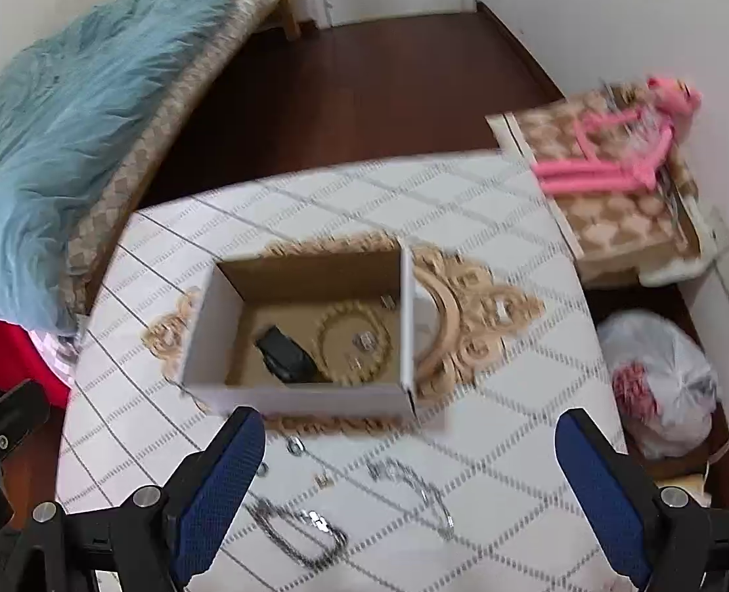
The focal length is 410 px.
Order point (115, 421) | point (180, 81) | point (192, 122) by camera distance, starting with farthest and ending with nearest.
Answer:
point (192, 122) > point (180, 81) > point (115, 421)

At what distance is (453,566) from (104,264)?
698mm

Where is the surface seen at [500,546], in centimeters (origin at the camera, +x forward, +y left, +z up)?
(24.3, -9.4, -18.4)

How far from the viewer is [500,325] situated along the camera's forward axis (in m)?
0.34

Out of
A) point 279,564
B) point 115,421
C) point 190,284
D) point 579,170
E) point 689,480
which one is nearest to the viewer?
point 279,564

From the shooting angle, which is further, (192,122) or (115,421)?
(192,122)

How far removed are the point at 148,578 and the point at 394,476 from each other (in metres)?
0.26

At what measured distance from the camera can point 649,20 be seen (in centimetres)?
55.4

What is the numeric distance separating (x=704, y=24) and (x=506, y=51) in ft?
4.34

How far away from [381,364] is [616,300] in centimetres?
65.5

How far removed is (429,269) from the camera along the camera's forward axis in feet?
1.27

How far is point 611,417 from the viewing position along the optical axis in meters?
0.28

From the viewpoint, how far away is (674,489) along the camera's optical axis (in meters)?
0.06

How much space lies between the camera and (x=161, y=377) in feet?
1.23

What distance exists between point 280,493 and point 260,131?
1.41 meters

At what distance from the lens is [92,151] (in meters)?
0.56

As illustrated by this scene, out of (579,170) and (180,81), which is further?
(180,81)

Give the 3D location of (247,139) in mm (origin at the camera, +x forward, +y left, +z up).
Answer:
(1406, 452, 585)

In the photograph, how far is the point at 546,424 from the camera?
0.29 meters

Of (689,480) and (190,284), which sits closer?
(190,284)

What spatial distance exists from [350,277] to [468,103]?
124.7cm

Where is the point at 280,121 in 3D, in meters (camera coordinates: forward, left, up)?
(1.439, 0.334, 0.669)

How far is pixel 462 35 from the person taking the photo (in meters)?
1.71
